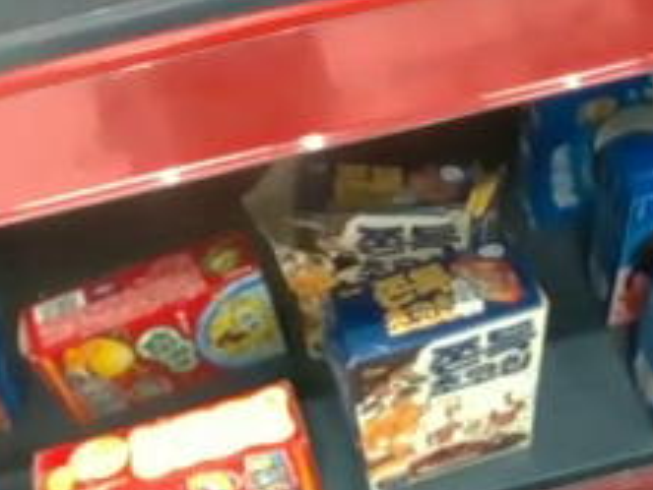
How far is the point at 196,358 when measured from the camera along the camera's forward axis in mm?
650

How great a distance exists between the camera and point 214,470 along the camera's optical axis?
1.839 feet

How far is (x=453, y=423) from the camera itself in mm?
576

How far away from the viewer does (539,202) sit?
2.246ft

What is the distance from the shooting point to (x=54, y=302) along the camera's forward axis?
2.033 feet

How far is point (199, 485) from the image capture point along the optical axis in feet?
1.87

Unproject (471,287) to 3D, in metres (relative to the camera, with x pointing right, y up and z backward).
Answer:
(0.077, -0.023, -0.527)

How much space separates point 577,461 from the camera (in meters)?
0.61

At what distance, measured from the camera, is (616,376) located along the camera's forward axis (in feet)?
2.09

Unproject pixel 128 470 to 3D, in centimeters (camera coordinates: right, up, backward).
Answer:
(-11.6, -13.1, -55.5)

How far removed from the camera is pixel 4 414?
649 mm

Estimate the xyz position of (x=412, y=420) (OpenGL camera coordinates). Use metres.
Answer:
(0.048, -0.101, -0.561)
